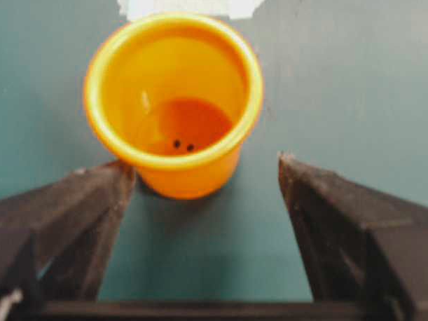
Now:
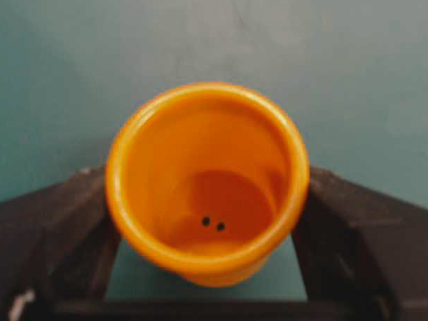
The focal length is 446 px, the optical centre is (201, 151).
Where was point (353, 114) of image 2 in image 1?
hidden
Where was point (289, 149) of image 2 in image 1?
moved
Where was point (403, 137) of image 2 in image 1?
out of view
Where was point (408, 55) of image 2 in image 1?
out of view
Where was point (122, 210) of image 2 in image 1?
moved
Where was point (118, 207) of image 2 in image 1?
moved
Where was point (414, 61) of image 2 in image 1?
out of view
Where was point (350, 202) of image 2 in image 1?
on the gripper
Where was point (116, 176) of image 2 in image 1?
moved
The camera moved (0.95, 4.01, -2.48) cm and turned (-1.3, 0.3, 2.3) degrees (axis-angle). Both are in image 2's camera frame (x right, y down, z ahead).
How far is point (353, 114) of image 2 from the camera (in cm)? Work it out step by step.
Match in image 1: hidden, so can't triangulate
Depth ≈ 20.5 cm
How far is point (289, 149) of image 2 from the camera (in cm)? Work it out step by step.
Match in image 1: it moved, so can't triangulate
Depth ≈ 12.7 cm
